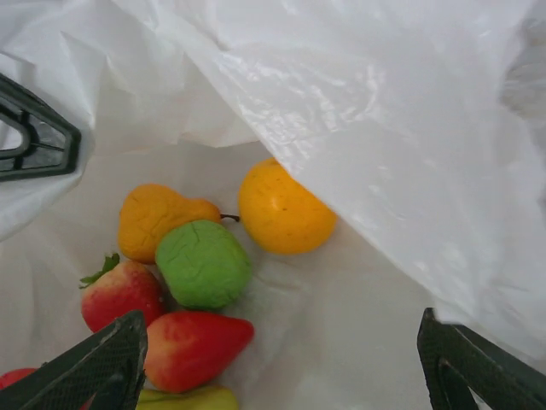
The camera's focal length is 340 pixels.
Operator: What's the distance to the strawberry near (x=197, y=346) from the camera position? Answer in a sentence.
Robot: That's 20.4 centimetres.
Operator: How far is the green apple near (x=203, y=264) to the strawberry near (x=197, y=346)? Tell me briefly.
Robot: approx 5.1 centimetres
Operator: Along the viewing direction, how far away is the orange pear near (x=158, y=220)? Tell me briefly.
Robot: 25.8 centimetres.
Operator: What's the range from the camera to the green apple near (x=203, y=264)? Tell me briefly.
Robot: Roughly 22.5 centimetres from the viewpoint.
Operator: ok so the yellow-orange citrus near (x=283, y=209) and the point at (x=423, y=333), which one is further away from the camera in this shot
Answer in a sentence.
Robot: The yellow-orange citrus near (x=283, y=209) sits farther back.
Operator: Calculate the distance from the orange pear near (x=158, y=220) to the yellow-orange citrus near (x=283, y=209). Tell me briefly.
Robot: About 10.1 centimetres, straight-line.
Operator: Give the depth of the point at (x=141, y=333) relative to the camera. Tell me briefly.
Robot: 9.2 centimetres from the camera.
